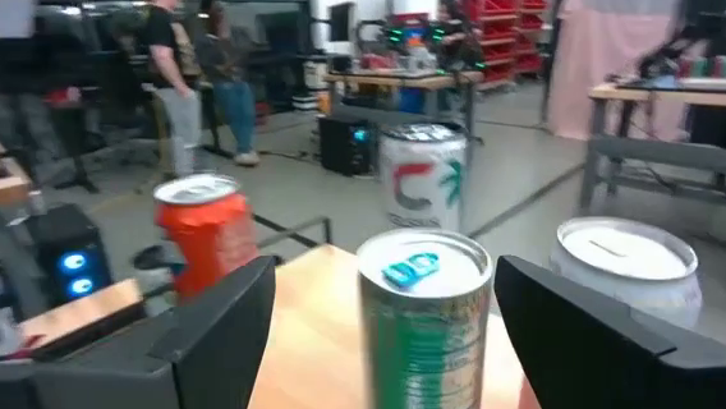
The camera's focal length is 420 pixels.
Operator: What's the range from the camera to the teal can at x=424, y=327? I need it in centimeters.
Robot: I'd say 14.9 cm.
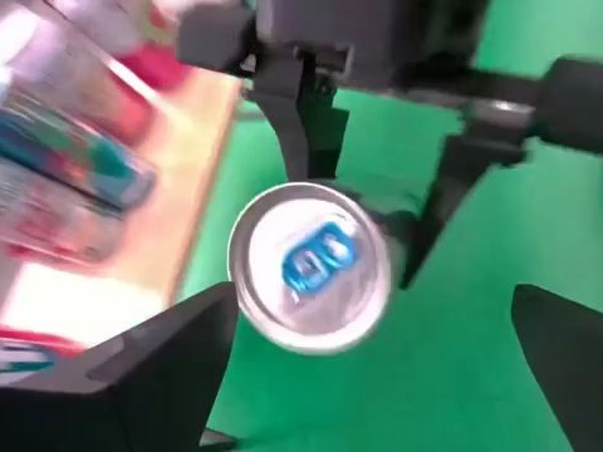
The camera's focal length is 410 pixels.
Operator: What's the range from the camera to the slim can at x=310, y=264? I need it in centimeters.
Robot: I'd say 12.9 cm.
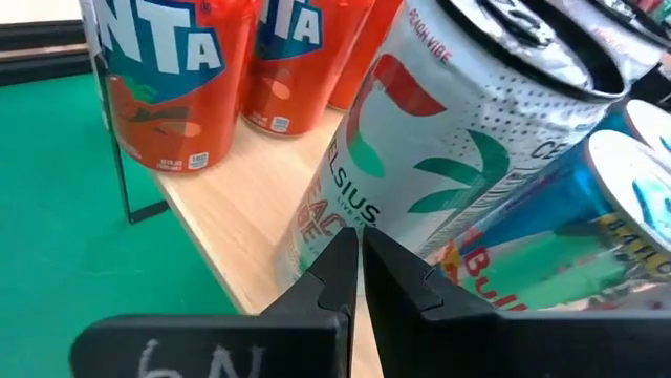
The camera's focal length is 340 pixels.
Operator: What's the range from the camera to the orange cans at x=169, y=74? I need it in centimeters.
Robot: I'd say 13.7 cm.
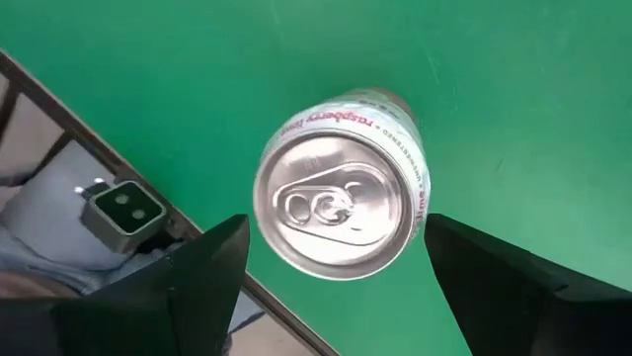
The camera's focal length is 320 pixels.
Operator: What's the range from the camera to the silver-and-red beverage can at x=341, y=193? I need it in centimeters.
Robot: I'd say 10.8 cm.
